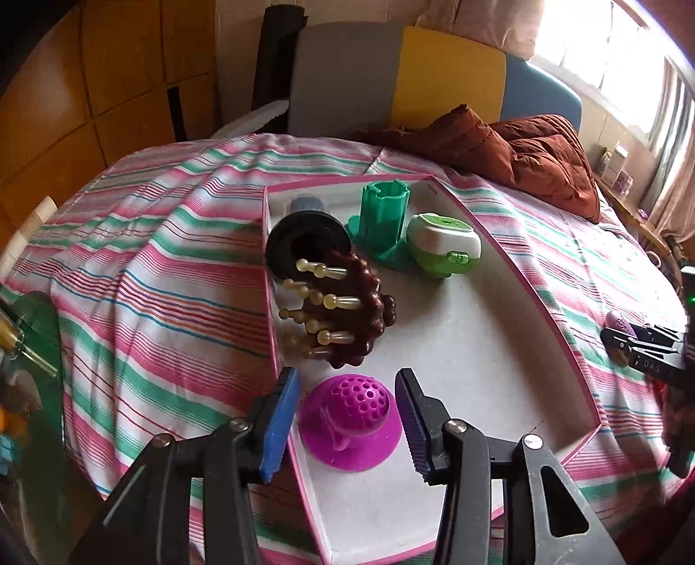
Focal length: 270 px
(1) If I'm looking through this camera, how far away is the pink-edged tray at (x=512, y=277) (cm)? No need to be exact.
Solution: 19
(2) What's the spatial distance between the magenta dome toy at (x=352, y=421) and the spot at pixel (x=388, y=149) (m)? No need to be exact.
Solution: 0.42
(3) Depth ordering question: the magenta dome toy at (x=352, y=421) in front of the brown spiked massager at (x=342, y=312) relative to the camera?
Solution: yes
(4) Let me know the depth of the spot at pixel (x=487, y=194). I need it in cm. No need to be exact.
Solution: 31
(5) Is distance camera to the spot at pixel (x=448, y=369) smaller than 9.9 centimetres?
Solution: no
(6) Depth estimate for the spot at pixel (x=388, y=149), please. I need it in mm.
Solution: 387
